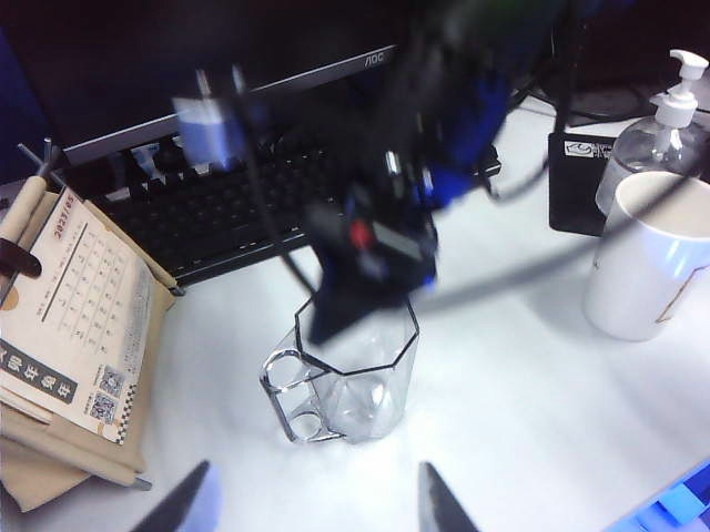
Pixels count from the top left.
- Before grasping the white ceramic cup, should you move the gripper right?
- yep
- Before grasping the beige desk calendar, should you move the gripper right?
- nope
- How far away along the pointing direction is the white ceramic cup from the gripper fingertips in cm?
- 26.5 cm.
